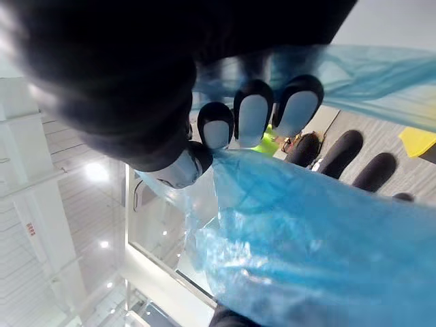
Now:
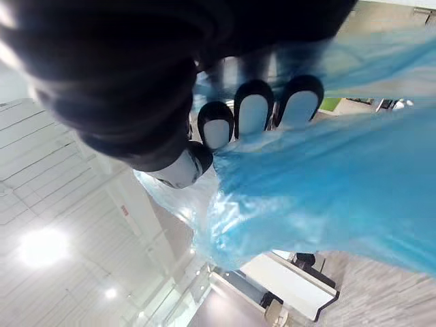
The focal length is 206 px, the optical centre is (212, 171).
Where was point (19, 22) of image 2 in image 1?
on the gripper
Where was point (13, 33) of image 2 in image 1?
on the gripper
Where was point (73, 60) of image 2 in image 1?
on the gripper
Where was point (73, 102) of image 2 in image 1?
on the gripper
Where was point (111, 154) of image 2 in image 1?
on the gripper
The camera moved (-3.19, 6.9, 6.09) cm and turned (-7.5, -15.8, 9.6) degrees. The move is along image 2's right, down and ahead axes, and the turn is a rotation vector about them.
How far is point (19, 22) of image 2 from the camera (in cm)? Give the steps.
In image 1: it moves with the camera, so can't triangulate
Depth ≈ 3.8 cm
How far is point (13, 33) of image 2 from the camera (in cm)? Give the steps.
In image 1: it moves with the camera, so can't triangulate
Depth ≈ 4.0 cm
